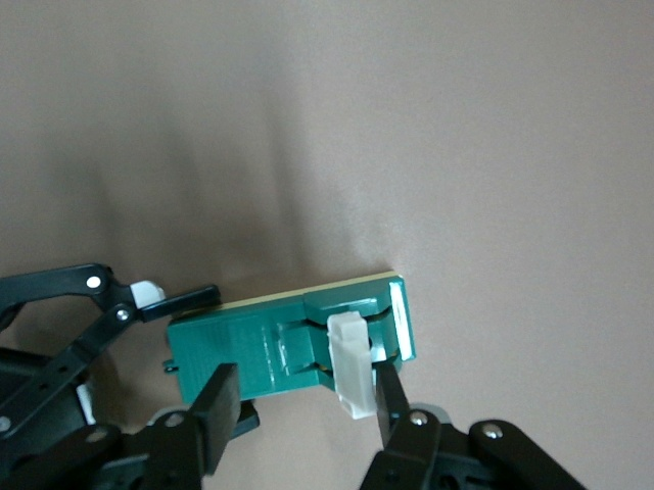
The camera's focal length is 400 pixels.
How far away along the pointing direction is the ribbed green rectangular load switch from the gripper fingertips?
A. 32 mm
B. 17 mm
A. 32 mm
right shift needed to reach the ribbed green rectangular load switch?
A. Yes
B. No
B. No
